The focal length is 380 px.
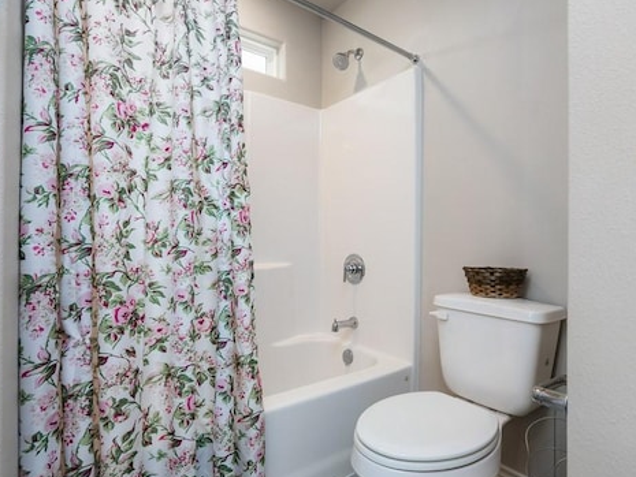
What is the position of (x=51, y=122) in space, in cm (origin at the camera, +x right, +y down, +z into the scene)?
(-70, -30, 102)

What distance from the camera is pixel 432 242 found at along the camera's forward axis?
1824 mm

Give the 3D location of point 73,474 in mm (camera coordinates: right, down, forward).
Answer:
(-674, 654, 1072)

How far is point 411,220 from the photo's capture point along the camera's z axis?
73.5 inches

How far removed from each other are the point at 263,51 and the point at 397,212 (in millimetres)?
1346

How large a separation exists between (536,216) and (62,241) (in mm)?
1600

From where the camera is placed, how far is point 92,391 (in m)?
1.10

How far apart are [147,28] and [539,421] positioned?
1.94 m

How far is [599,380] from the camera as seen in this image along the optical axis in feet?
1.49

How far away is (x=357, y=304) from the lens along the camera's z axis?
7.07ft

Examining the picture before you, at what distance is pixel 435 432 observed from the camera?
1.07m

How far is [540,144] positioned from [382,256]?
2.97 ft

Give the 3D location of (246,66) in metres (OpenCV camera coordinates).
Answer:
(-0.42, -1.04, 2.30)

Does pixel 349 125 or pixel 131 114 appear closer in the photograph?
pixel 131 114

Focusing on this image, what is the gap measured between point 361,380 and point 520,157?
114 centimetres

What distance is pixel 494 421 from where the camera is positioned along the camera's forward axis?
1.13 meters

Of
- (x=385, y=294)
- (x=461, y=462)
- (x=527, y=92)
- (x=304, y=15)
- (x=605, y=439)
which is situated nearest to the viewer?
(x=605, y=439)

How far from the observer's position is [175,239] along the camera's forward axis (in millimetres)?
1259

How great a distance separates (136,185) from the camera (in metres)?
1.19

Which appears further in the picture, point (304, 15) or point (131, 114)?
point (304, 15)

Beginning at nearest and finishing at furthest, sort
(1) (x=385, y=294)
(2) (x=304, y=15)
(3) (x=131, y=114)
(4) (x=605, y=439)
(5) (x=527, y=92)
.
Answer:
(4) (x=605, y=439), (3) (x=131, y=114), (5) (x=527, y=92), (1) (x=385, y=294), (2) (x=304, y=15)

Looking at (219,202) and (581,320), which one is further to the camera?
(219,202)

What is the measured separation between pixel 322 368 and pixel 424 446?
4.12ft
